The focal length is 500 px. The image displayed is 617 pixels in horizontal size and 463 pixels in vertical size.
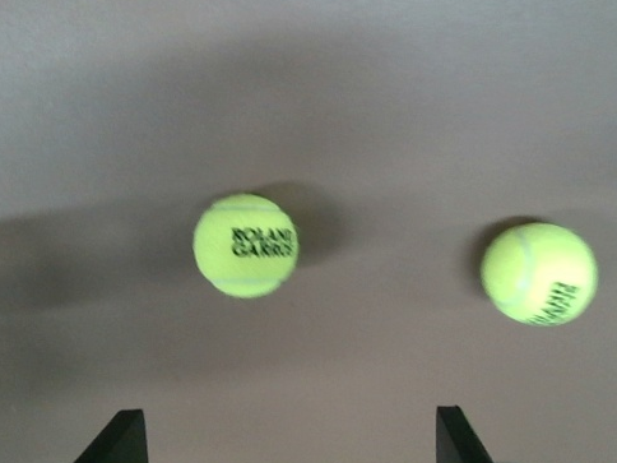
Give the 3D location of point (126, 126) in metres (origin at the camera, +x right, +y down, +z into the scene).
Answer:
(-0.125, -0.072, 0.343)

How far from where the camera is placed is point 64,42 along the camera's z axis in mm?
325

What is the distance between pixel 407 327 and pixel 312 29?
0.750ft

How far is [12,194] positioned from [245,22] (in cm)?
21.7

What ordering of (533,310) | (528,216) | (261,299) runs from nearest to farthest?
(533,310)
(528,216)
(261,299)

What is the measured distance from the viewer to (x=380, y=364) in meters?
0.403

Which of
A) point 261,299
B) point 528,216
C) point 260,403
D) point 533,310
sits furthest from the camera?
point 260,403

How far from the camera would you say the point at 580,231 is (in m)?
0.344

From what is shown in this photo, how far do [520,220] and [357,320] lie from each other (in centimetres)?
14.3

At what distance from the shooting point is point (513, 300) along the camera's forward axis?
1.015 ft

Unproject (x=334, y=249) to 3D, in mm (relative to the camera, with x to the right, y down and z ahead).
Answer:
(20, 13, 366)

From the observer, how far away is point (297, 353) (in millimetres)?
406

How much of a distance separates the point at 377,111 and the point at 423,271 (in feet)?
0.404

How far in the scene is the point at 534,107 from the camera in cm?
31.4

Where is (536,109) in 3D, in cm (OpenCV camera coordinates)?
(14.7, -7.9, 31.4)

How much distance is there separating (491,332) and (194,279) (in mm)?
236

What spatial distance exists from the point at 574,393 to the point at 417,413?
0.130 metres

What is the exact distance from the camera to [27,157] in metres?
0.359

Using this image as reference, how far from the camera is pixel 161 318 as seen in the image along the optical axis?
0.403 m

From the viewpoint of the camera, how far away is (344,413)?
42.6cm

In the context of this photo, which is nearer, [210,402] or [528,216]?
[528,216]

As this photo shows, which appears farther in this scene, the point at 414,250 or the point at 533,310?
the point at 414,250

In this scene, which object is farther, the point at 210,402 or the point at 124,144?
the point at 210,402
